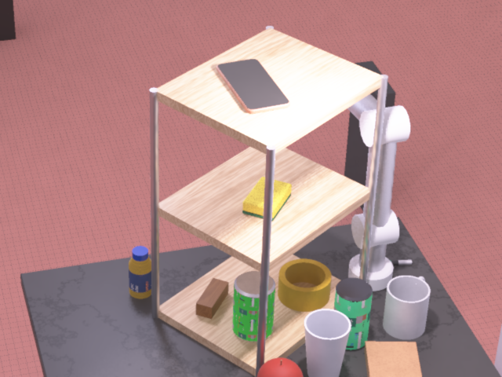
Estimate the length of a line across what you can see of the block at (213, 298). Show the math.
True size ≈ 3.9 cm
Opposite edges: (203, 292), (221, 304)
Size in the image = √((221 − 203)² + (304 − 292)²) = 22 px
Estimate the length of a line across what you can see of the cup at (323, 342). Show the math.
True size ≈ 6.9 cm
Opposite edges: (306, 342), (346, 342)
Size in the image = 346 − 306 = 40 px
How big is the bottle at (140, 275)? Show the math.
True size ≈ 10.3 cm
Opposite edges: (140, 246), (140, 298)
Size in the image = 298 − 246 = 52 px
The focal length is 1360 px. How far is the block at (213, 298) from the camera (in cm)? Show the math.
Distance = focal length × true size ÷ size in the image = 1360 × 3.9 ÷ 22 = 241.1 cm
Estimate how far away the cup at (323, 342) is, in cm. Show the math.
Distance = focal length × true size ÷ size in the image = 1360 × 6.9 ÷ 40 = 234.6 cm
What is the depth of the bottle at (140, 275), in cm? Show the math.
Distance = focal length × true size ÷ size in the image = 1360 × 10.3 ÷ 52 = 269.4 cm
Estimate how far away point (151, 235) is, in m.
2.413
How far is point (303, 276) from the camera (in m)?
2.586
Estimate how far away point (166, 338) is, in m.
2.476
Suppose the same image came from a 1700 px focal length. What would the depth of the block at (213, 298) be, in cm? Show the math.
Distance = focal length × true size ÷ size in the image = 1700 × 3.9 ÷ 22 = 301.4 cm
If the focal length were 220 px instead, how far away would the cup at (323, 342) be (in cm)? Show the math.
Distance = focal length × true size ÷ size in the image = 220 × 6.9 ÷ 40 = 38.0 cm
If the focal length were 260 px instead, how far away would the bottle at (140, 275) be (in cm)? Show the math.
Distance = focal length × true size ÷ size in the image = 260 × 10.3 ÷ 52 = 51.5 cm
